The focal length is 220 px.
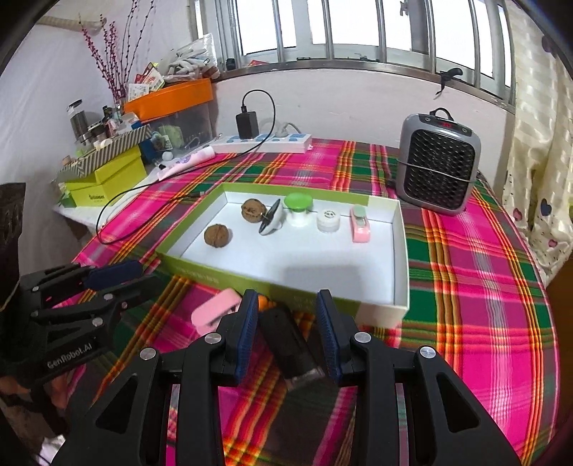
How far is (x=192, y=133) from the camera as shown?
22.13 inches

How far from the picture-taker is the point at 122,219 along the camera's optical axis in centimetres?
33.4

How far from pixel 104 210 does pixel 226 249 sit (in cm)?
39.0

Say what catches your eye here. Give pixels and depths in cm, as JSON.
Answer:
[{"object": "black block", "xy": [290, 344], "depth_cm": 14.3}, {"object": "pink eraser", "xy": [215, 310], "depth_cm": 16.7}, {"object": "white round pot", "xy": [328, 220], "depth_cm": 24.1}, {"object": "green-capped pot", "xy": [298, 208], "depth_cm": 24.7}, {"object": "grey heater", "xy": [439, 169], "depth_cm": 22.3}]

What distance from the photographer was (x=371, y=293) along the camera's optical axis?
0.186 meters

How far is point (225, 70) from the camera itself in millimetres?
525

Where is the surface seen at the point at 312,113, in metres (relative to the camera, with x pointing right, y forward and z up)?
(0.075, 0.541, 0.353)

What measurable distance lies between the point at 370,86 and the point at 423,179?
369mm

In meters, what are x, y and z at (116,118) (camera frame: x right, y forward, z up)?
(-0.662, 0.570, 0.474)

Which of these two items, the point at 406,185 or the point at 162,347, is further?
the point at 406,185

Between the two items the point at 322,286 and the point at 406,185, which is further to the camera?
the point at 406,185

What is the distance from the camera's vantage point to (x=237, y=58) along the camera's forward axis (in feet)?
1.662

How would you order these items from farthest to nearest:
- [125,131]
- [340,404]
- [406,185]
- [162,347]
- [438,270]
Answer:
[125,131] → [406,185] → [438,270] → [162,347] → [340,404]

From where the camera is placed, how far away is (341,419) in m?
0.112

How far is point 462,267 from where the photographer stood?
0.192 meters

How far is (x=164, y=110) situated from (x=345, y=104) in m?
0.482

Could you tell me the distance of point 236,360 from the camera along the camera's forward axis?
0.232ft

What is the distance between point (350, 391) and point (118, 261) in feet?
1.070
